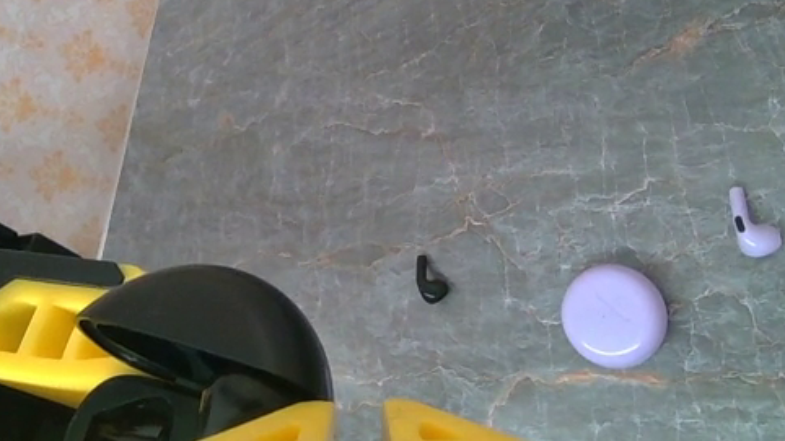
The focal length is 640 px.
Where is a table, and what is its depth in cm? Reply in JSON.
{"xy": [481, 48], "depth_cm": 39.6}
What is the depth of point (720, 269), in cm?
29.1
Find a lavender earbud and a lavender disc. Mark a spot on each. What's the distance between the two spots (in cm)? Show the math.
Lavender earbud: at (758, 241), depth ≈ 27.3 cm
Lavender disc: at (614, 316), depth ≈ 30.1 cm
Difference across the image ≈ 6.4 cm
Depth difference = 30.1 - 27.3 = 2.8 cm
Distance = √(difference across the image² + depth difference²) = √(6.4² + 2.8²) = 7.0 cm
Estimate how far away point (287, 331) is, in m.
0.094
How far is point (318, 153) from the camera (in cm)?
48.4
